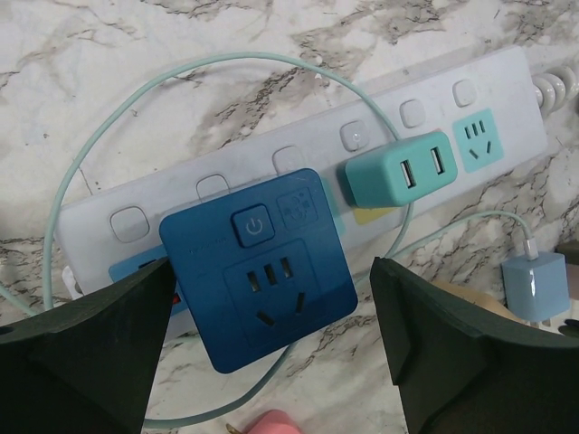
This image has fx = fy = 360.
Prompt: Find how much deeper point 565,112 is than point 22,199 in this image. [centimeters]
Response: Looks like 11.9 cm.

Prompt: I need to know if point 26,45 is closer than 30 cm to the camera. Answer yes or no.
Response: yes

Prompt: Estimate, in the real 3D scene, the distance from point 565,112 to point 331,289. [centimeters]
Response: 29.4 cm

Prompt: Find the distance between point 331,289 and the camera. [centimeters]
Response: The camera is 13.1 cm from point 331,289.

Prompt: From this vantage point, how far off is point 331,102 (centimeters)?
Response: Close to 22.6 cm.

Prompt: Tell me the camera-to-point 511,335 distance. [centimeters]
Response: Roughly 7.2 cm from the viewpoint.

